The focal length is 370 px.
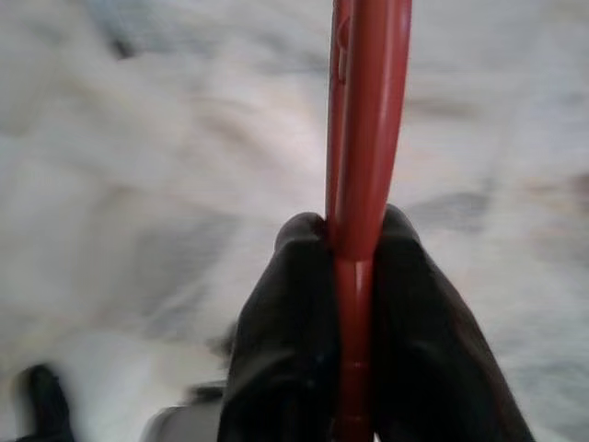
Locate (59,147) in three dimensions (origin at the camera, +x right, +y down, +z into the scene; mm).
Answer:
(-466, -136, 729)

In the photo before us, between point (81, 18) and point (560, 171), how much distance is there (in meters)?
1.024

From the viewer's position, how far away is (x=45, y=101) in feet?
2.423

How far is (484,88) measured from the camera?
76.3 centimetres

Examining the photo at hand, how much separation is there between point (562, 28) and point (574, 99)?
0.518 ft

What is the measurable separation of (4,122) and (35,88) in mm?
89

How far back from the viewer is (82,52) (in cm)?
74.6

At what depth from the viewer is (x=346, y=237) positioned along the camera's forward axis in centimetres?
6.6

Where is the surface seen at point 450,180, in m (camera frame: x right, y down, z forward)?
(0.307, -0.073, 0.737)

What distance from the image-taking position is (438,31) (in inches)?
30.26

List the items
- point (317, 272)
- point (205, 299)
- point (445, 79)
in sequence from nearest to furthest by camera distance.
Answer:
point (317, 272) → point (205, 299) → point (445, 79)

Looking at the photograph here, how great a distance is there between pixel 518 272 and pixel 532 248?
0.057 metres

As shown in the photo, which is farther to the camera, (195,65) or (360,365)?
(195,65)

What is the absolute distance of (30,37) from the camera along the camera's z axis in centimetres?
75.0

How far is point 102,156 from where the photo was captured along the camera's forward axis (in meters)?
0.724

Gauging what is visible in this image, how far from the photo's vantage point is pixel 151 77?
0.730m

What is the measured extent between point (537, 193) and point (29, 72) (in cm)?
105.3

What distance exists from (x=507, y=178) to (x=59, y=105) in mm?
910

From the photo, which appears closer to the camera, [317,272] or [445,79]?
[317,272]

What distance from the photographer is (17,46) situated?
29.45 inches

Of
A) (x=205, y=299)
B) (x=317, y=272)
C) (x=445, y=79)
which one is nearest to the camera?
(x=317, y=272)

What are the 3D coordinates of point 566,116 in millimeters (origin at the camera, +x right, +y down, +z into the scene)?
(563, -209, 771)

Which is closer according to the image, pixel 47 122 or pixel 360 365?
pixel 360 365
